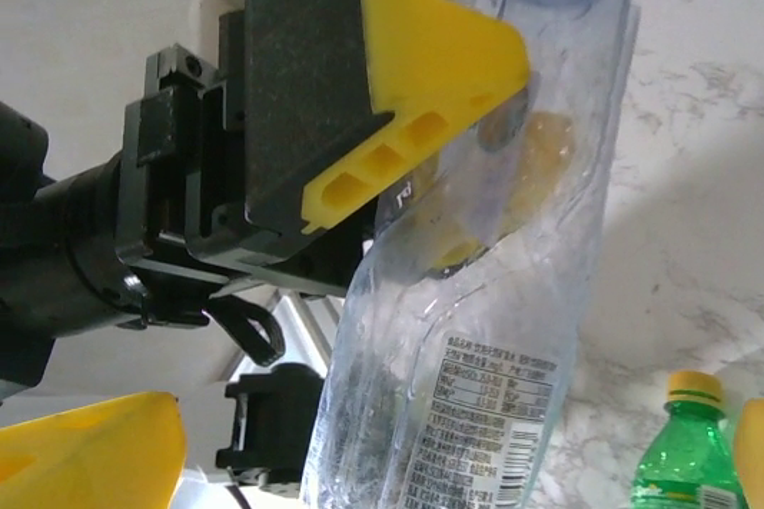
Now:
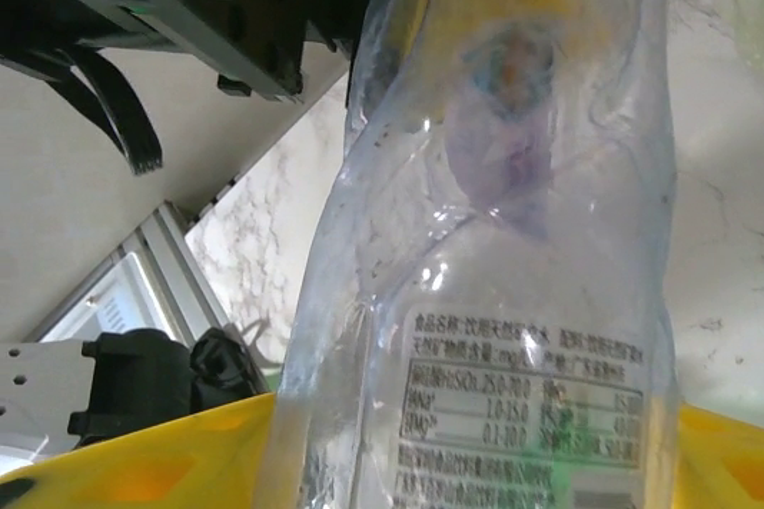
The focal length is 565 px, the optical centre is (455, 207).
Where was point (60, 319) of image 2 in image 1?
[240, 364]
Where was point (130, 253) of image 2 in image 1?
[285, 297]
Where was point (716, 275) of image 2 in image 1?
out of view
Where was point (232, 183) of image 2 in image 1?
hidden
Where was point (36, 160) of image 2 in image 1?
hidden
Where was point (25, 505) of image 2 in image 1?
on the gripper
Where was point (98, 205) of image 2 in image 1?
hidden
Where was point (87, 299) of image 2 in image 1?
hidden
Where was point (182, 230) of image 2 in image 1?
hidden
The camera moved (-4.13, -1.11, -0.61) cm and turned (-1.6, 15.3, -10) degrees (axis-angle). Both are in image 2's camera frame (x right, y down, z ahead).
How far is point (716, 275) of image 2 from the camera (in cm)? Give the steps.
In image 1: out of view, so can't triangulate
Depth ~ 37.3 cm
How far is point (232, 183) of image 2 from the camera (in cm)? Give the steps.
In image 1: hidden, so can't triangulate
Depth ~ 66.3 cm
